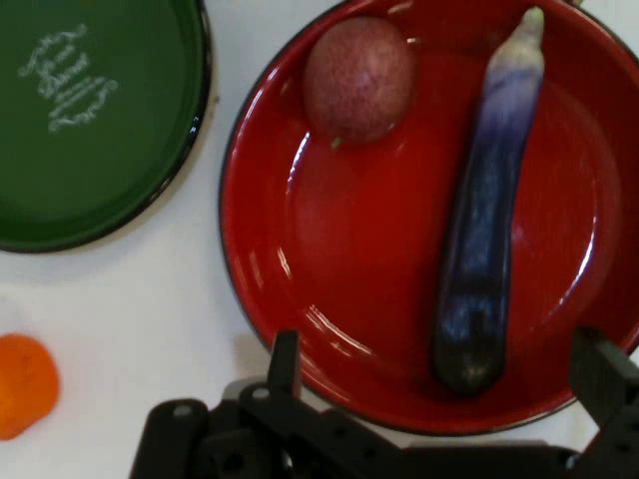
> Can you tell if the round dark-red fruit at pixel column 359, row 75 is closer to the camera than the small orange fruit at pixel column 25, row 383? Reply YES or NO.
YES
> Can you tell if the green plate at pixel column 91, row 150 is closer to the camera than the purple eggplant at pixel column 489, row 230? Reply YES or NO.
NO
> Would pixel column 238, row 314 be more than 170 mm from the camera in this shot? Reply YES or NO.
YES
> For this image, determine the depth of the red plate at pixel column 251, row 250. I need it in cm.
35.1 cm
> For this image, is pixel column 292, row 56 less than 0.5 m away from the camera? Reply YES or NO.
YES
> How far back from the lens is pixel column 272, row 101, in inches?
13.7 in
